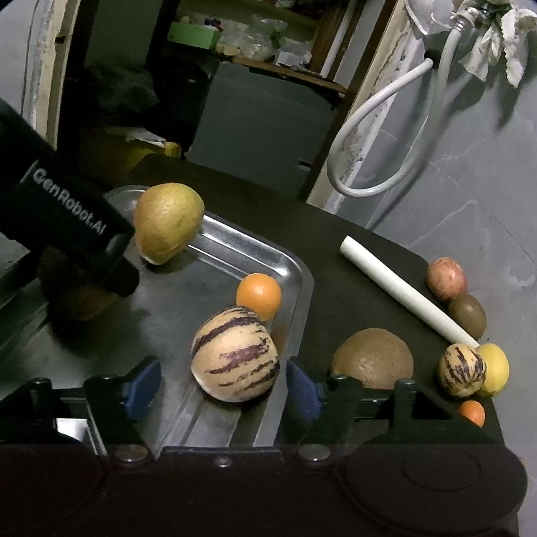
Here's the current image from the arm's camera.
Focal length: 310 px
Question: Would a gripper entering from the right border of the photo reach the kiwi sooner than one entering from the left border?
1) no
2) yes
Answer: 2

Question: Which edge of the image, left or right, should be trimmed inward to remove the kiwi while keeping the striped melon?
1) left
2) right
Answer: 2

